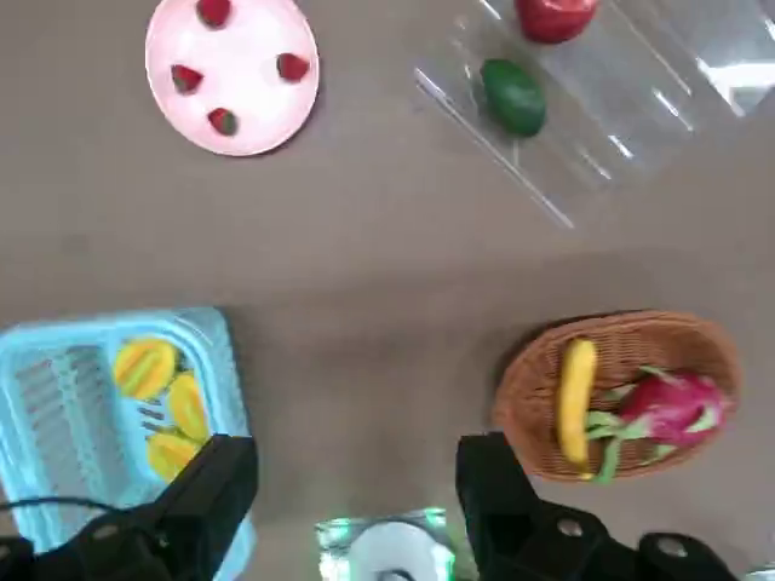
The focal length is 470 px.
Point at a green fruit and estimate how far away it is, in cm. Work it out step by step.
Location: (512, 93)
Opposite edges: (507, 61), (522, 135)
Size in pixels = √((522 − 507)² + (135 − 61)²) = 76 px
Physical size ≈ 8.3 cm
Depth = focal length × physical size / size in pixels = 470 × 8.3 / 76 = 51.3 cm
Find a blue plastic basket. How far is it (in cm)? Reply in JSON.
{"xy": [74, 436], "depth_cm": 55.8}
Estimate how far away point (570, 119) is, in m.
0.606
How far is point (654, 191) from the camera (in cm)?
63.7
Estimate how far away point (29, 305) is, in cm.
61.5
